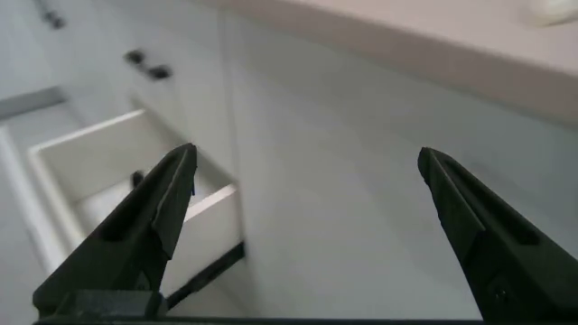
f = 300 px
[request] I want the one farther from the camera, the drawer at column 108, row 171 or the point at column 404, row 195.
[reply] drawer at column 108, row 171
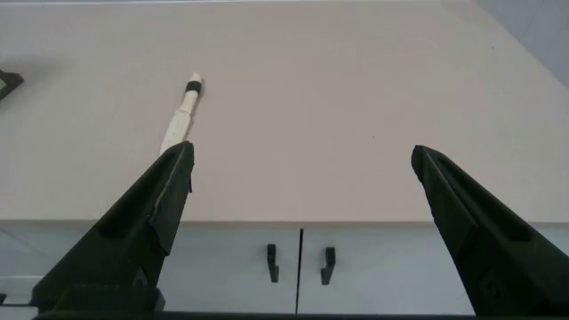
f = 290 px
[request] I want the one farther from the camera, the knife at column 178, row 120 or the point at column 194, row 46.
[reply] point at column 194, row 46
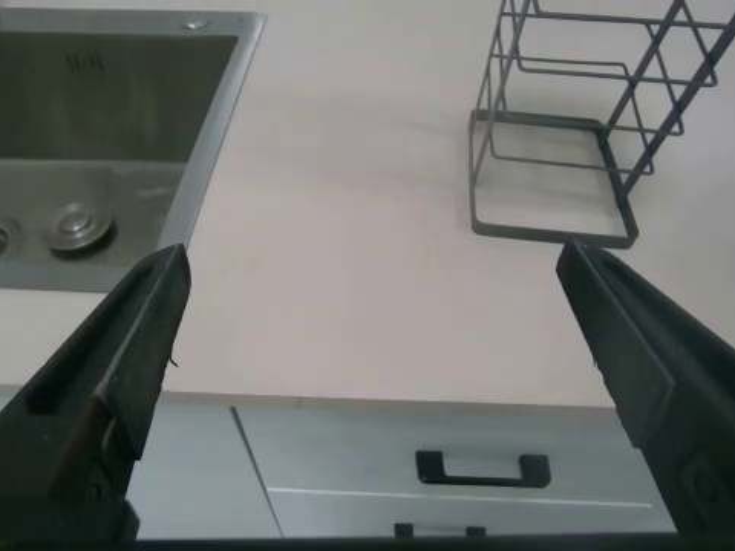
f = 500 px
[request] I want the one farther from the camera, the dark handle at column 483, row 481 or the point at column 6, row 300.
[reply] dark handle at column 483, row 481
